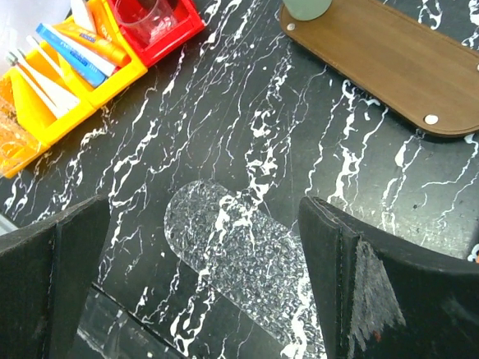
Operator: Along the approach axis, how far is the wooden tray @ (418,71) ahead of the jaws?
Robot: 23.0 cm forward.
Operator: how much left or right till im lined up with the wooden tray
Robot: 23.9 cm right, roughly.
